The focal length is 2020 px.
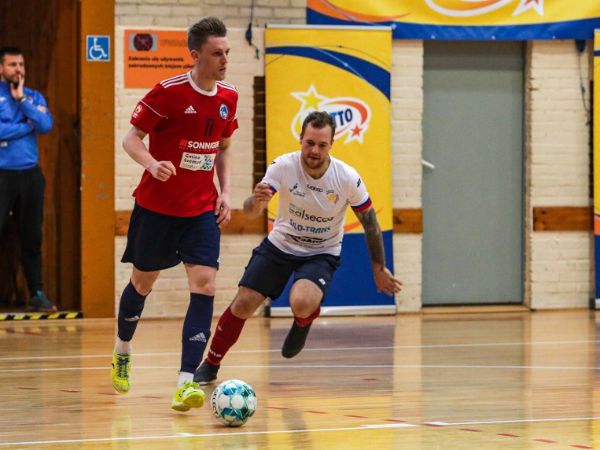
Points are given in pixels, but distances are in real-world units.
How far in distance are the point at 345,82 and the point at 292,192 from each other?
7922 mm

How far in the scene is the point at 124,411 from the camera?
9.88 metres

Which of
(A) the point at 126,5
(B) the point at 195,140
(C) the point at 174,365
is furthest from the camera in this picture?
(A) the point at 126,5

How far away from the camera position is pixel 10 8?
20857 millimetres

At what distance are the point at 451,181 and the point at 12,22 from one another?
4.80 meters

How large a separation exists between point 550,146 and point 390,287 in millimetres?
9721

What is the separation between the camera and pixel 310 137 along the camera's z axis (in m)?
11.1

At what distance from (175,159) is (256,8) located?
931 cm

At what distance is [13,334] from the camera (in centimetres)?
1660

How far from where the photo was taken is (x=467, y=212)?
20539 mm

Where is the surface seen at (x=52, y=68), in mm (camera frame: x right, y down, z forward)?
(-2491, -1577, 20355)

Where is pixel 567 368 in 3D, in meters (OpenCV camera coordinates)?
(1.71, 0.92, 12.91)

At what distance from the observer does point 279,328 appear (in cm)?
1766

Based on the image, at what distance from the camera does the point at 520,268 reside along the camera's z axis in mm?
20771

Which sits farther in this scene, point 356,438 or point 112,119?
point 112,119

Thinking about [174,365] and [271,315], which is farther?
[271,315]

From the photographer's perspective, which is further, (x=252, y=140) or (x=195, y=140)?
(x=252, y=140)

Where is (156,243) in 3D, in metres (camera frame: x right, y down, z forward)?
(-0.74, 0.10, 10.42)

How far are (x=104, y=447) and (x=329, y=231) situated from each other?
3.96 m

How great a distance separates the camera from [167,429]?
8846 mm

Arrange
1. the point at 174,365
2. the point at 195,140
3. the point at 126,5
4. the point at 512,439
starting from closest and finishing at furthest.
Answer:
the point at 512,439, the point at 195,140, the point at 174,365, the point at 126,5

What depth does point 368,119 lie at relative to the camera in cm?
1948

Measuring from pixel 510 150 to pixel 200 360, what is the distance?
11041mm
